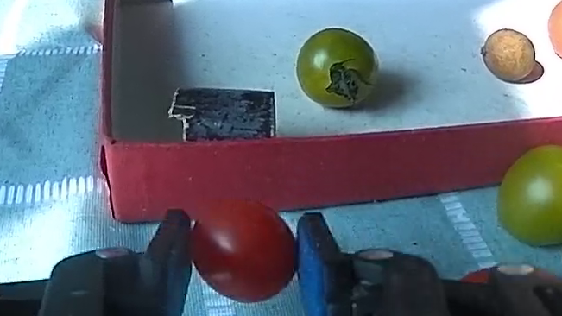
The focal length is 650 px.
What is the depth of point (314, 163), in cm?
20.6
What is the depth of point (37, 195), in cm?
22.1
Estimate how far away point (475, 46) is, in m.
0.33
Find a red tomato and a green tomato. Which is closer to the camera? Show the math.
Red tomato: at (243, 248), depth ≈ 13.9 cm
Green tomato: at (334, 65), depth ≈ 25.9 cm
Compare the depths: 13.9 < 25.9
Closer to the camera: red tomato
